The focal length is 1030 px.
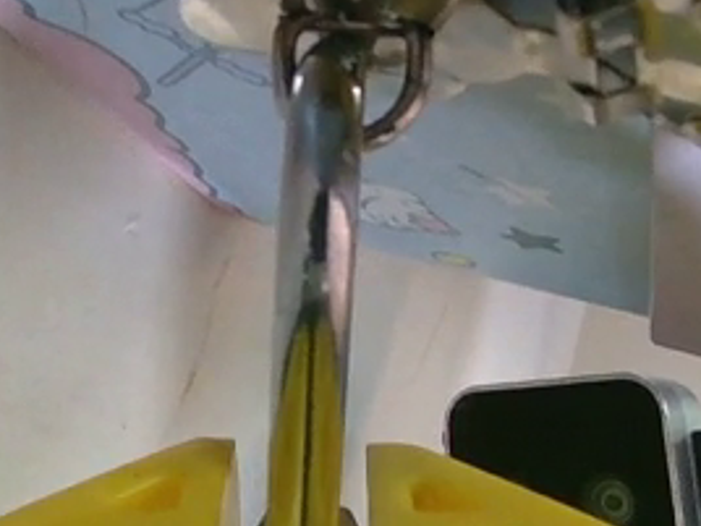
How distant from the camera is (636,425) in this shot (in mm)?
186

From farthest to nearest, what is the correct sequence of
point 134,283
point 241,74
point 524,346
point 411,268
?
1. point 524,346
2. point 411,268
3. point 134,283
4. point 241,74

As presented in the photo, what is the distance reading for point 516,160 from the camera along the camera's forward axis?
0.285 ft

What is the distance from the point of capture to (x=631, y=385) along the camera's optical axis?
0.613ft

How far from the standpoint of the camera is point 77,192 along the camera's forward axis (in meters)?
0.111

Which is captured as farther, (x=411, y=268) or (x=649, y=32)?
(x=411, y=268)

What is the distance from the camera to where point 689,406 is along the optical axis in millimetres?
190

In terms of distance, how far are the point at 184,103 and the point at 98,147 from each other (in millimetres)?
17

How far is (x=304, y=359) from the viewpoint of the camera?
0.212 ft

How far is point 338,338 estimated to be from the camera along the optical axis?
0.065 metres

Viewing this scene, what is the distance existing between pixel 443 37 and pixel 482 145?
0.075ft

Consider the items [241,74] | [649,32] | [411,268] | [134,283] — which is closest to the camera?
[649,32]

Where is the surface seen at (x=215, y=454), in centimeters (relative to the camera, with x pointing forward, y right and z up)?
(9.1, -1.2, -1.6)

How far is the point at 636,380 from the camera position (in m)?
0.187

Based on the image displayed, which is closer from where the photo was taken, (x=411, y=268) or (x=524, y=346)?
(x=411, y=268)

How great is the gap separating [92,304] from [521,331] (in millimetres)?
308

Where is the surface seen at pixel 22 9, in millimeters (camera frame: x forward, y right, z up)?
(85, -28, 22)

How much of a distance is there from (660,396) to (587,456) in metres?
0.016

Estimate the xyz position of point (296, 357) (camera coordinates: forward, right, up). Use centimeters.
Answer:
(6.5, -0.3, -0.6)

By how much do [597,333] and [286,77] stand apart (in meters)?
0.592

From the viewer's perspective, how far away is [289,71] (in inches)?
2.51

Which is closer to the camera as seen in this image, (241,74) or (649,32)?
(649,32)
